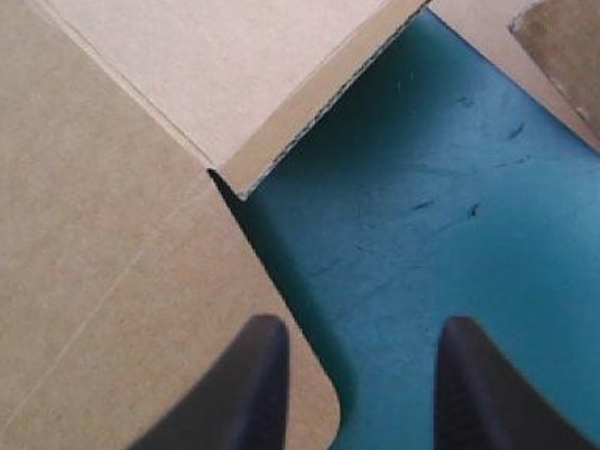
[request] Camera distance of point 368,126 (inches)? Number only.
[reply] 11.3
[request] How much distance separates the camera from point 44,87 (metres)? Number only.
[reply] 0.324
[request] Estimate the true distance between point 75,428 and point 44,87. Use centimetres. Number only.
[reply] 13.8
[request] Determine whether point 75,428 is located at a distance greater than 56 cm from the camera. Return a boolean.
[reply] False
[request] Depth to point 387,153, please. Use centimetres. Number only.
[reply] 28.6
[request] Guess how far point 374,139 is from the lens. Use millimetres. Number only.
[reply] 287
